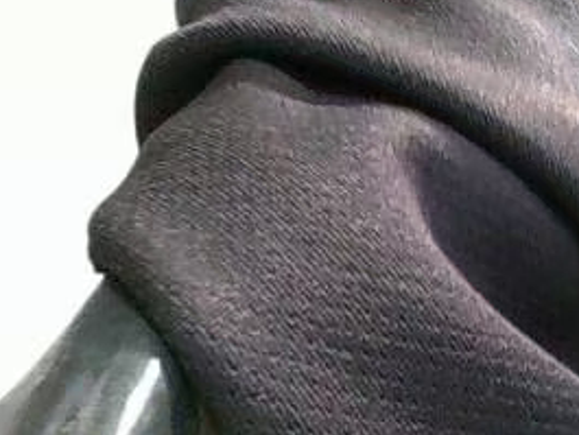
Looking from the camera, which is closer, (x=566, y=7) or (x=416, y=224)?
(x=416, y=224)

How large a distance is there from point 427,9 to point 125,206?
4.3 cm

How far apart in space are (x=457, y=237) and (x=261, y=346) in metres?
0.023

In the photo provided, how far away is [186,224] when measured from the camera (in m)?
0.072

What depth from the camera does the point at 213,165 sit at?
0.076 meters

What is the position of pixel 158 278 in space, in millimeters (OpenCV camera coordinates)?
(-10, 5, 68)

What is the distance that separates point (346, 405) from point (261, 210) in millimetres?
17

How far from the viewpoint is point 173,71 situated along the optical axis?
0.095 meters

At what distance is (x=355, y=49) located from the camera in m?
0.086

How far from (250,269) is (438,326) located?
0.015 m

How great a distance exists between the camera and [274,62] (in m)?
0.090

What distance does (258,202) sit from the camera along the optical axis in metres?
0.073

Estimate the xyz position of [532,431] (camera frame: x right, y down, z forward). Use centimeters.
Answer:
(2.0, 1.7, 6.9)

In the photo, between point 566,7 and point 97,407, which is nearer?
point 97,407

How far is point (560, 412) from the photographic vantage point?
71mm

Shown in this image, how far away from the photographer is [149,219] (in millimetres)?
72
